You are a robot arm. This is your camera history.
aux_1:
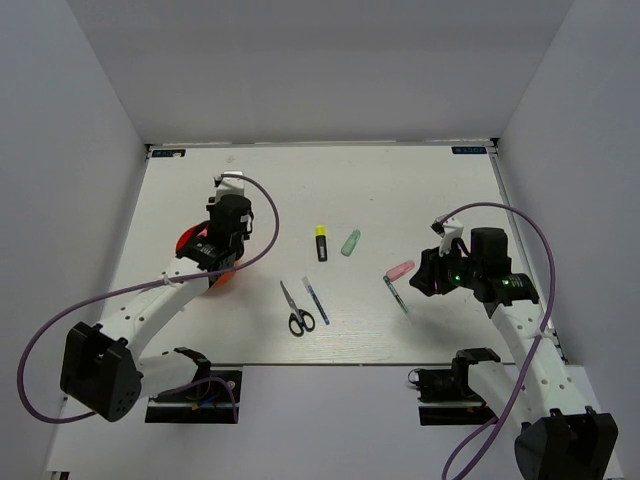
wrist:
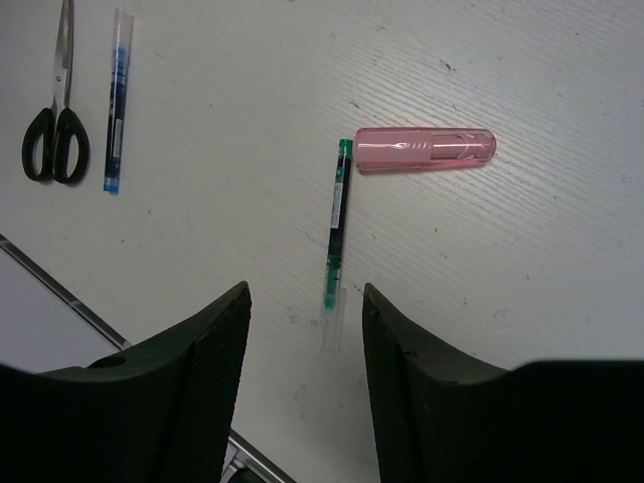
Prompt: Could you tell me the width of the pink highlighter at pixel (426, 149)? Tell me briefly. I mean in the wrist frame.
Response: Approximately 2.6cm.

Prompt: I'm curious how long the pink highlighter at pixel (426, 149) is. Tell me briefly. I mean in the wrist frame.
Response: Approximately 8.6cm.

